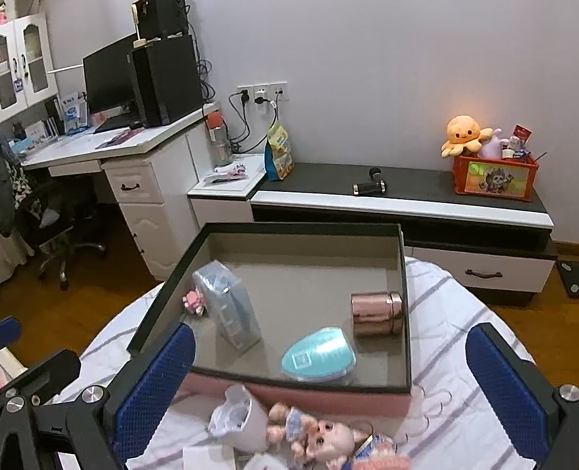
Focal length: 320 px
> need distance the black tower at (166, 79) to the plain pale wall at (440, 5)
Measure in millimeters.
1145 millimetres.
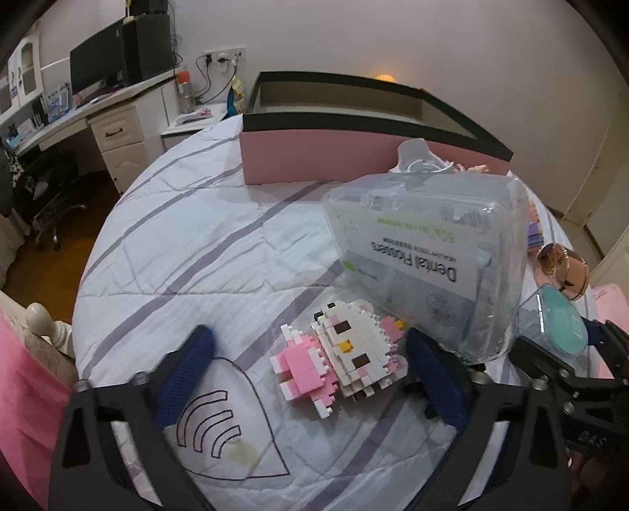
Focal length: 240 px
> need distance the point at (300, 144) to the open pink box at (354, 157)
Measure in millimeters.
44 millimetres.
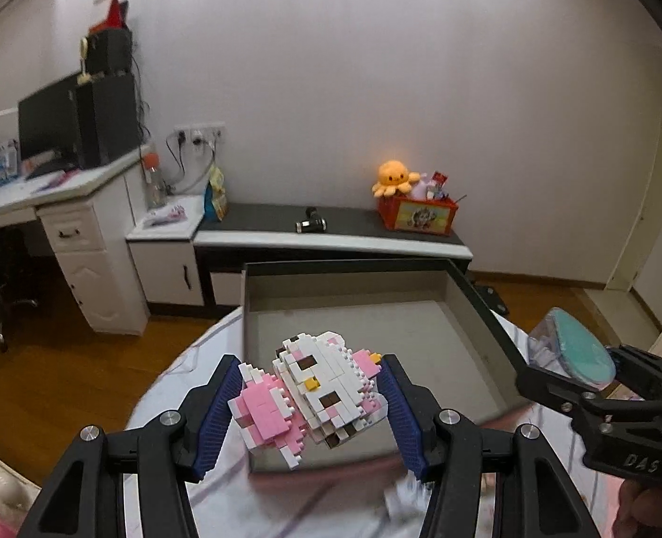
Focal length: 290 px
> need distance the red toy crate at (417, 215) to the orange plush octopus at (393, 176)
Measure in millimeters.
202 millimetres.
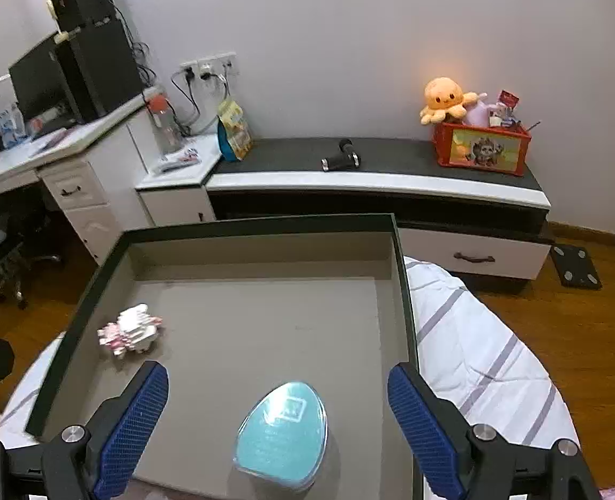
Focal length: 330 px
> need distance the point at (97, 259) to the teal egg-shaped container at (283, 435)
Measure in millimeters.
1402 millimetres.
